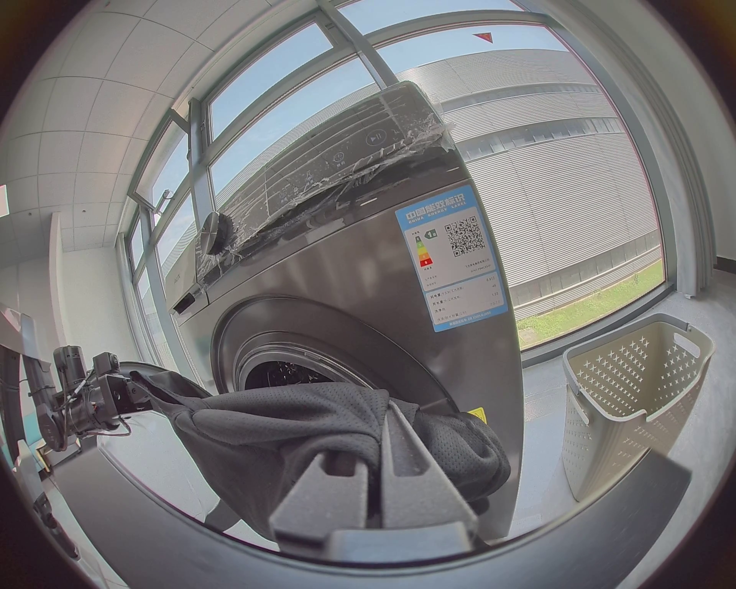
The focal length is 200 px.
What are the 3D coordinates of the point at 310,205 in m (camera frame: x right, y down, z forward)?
(-0.055, -0.083, 0.173)

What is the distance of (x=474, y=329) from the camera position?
0.16m

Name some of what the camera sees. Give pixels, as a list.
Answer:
- black garment [306, 428]
- laundry basket [637, 390]

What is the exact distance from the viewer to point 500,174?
0.72 m

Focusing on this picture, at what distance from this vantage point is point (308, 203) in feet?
0.57

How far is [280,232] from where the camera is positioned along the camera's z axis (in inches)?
7.62

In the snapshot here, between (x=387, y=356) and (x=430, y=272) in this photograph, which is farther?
(x=387, y=356)

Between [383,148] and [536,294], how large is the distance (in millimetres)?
1047

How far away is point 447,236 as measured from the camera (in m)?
0.15

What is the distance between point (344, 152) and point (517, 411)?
308 mm

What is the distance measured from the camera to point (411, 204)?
0.15m

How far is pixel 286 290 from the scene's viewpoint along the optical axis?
8.28 inches

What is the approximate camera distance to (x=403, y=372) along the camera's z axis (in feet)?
0.63

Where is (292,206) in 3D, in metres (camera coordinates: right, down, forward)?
(-0.075, -0.085, 0.177)

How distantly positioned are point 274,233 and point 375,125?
14.6 centimetres

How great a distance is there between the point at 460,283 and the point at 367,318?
0.296 feet

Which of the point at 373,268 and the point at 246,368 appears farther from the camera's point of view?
the point at 246,368
